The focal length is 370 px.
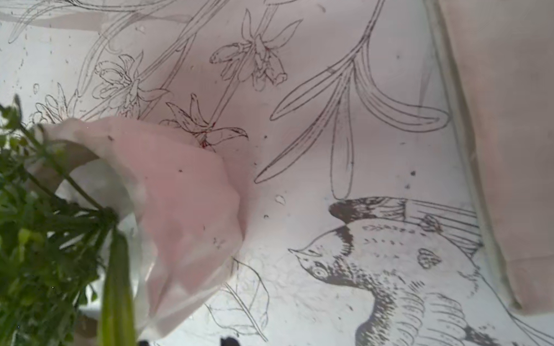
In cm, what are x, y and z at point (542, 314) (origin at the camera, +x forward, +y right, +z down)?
(16.3, 8.9, 4.6)

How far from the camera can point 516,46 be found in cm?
15.7

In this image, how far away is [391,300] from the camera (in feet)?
0.572

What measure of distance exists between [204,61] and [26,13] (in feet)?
0.460

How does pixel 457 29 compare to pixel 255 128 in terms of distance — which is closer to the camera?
pixel 457 29

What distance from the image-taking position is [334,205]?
0.178 metres

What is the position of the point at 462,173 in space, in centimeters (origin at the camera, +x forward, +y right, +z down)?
(16.9, 6.8, -0.1)

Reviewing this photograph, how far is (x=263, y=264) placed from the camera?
185 mm

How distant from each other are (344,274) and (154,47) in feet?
0.472

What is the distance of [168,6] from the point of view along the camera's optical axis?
19.4cm

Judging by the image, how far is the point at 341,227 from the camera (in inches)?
7.00

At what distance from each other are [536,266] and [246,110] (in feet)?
0.394

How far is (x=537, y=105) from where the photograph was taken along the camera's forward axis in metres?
0.158

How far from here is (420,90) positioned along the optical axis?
0.171 metres

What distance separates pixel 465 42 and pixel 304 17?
0.063m

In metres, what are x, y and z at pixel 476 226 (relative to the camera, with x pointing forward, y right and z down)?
(0.168, 0.072, 0.018)

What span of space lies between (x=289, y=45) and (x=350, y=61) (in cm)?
2.8

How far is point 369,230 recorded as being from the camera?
17.5cm

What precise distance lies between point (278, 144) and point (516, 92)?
8.8 cm

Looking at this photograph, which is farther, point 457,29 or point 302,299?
point 302,299
